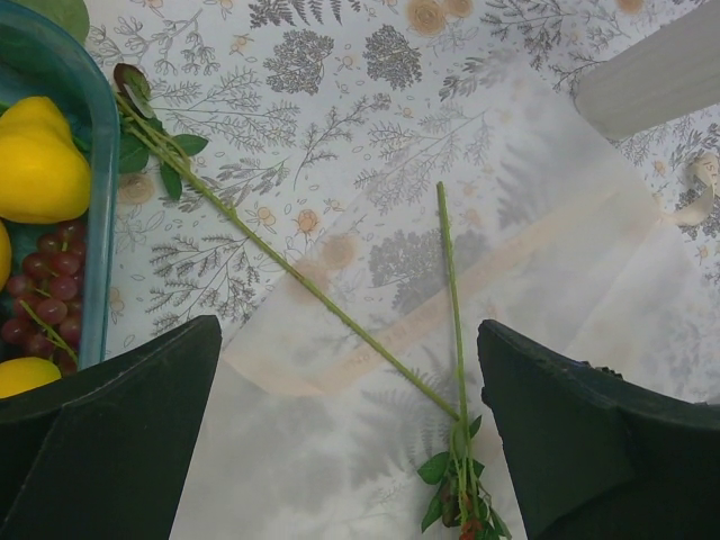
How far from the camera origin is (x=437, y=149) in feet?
1.409

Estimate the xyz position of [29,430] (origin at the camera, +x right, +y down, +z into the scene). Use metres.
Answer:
(-0.046, 0.022, 0.062)

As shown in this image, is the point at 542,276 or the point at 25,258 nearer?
the point at 25,258

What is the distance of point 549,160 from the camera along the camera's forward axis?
46.4cm

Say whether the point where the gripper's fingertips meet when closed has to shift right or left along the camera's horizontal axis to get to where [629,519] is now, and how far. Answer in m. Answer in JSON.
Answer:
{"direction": "right", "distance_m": 0.047}

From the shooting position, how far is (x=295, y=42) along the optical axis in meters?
0.395

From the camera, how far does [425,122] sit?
1.402 feet

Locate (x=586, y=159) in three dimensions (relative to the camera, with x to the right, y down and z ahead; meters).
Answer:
(0.257, -0.125, 0.477)

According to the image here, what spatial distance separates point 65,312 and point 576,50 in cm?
55.2

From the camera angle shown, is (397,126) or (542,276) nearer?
(397,126)

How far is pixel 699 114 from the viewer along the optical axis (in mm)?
526

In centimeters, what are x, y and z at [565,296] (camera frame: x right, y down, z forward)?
(22.6, 2.4, 46.5)

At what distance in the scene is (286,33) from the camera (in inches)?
15.46

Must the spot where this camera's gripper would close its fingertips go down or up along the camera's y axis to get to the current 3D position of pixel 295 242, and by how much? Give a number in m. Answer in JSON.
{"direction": "up", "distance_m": 0.046}

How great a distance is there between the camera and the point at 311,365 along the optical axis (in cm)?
38.9

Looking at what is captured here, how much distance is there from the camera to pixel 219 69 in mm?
376

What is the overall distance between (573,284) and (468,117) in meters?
0.207

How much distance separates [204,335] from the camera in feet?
0.444

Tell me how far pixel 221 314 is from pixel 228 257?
0.049m

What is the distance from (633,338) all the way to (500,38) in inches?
14.01

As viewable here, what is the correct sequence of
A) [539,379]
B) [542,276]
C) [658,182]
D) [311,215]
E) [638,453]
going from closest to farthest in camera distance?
[638,453] < [539,379] < [311,215] < [542,276] < [658,182]

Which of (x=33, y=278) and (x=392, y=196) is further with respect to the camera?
(x=392, y=196)

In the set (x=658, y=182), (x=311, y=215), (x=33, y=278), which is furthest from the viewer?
(x=658, y=182)

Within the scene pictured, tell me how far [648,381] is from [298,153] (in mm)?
456

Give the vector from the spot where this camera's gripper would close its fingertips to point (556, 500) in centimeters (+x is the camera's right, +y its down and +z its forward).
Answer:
(4.5, 3.0, -5.6)

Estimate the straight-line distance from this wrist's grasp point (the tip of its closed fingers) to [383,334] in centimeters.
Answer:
26.4

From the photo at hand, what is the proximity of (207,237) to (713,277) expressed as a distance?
22.75 inches
